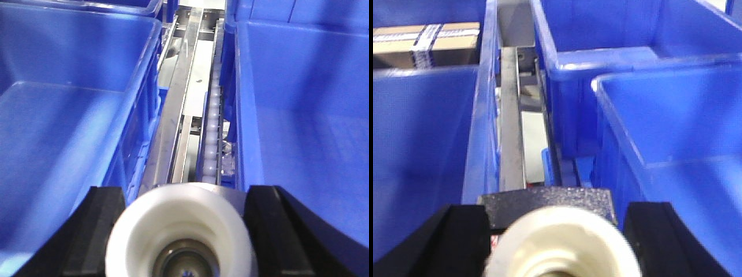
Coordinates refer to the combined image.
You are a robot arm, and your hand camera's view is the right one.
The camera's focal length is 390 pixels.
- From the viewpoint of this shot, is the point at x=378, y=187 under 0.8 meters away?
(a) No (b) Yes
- b
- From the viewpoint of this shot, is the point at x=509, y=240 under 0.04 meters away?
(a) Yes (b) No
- b
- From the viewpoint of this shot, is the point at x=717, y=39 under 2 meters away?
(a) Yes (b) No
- a
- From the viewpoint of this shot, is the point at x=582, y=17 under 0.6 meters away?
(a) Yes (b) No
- b
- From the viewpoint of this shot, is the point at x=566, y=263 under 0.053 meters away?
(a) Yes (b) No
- b
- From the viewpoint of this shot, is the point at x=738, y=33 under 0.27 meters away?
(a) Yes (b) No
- b
